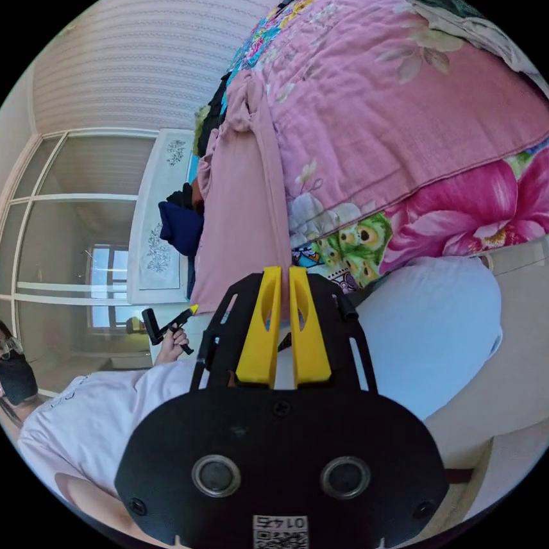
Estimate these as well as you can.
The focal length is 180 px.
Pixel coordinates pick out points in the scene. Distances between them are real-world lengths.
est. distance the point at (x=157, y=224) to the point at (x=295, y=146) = 59 inches.
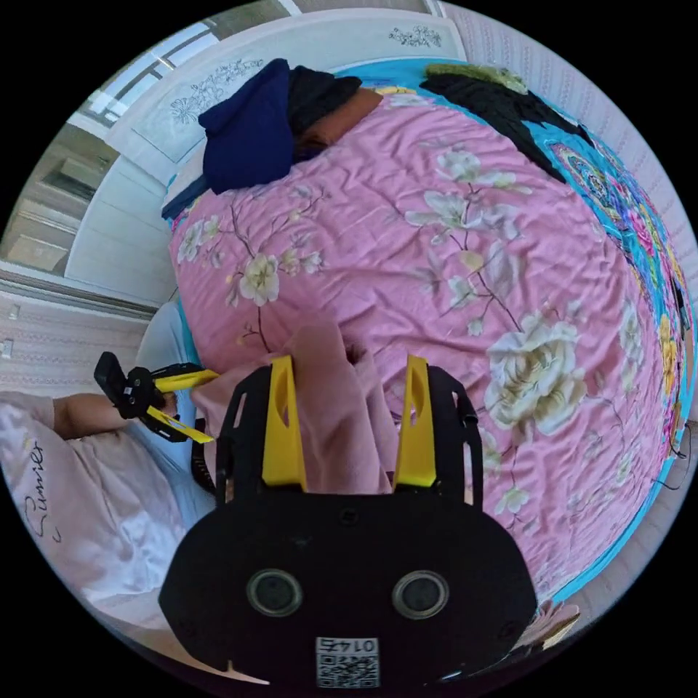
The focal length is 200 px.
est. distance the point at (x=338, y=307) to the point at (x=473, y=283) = 7 inches.
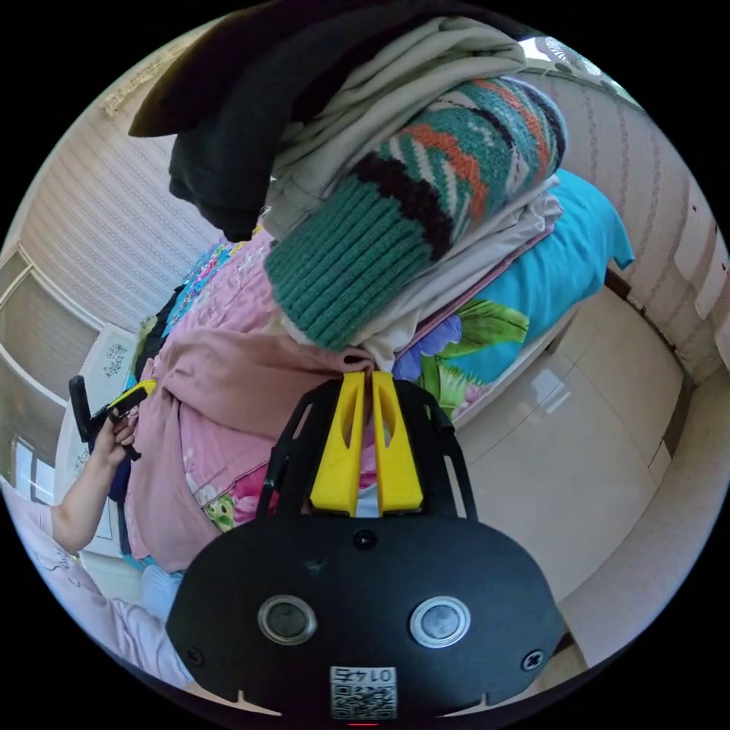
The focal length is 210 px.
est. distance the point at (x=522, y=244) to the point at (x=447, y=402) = 6 inches.
